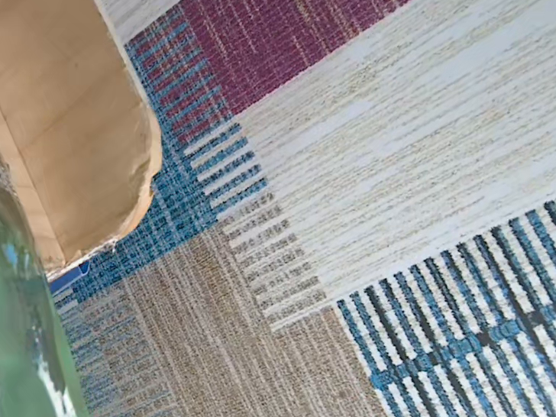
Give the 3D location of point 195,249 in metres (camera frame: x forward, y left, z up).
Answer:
(0.546, 0.089, -0.040)

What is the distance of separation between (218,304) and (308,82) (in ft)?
0.72

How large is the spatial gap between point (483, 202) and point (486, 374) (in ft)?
0.47

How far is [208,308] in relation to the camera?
1.775 ft

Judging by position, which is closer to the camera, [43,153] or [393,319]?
[43,153]

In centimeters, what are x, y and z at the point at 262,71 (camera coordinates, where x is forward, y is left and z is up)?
(55.0, 2.3, 12.5)

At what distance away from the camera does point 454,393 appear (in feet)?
1.69

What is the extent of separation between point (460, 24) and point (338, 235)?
19.2 cm

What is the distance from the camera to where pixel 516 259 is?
51.7 cm

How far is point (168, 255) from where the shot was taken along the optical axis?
548 mm

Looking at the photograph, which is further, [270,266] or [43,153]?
[270,266]

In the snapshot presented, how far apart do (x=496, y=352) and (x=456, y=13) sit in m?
0.28

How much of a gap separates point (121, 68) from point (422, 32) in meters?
0.40

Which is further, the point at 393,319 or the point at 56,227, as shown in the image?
the point at 393,319

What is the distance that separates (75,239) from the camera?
185mm

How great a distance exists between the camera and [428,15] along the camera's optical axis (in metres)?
0.54

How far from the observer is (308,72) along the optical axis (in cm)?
54.5

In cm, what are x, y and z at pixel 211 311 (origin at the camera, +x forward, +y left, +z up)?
(54.1, 7.2, -10.2)

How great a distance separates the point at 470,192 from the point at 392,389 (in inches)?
7.04

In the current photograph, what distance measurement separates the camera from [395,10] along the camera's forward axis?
54.0cm

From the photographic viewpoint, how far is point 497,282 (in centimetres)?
51.8
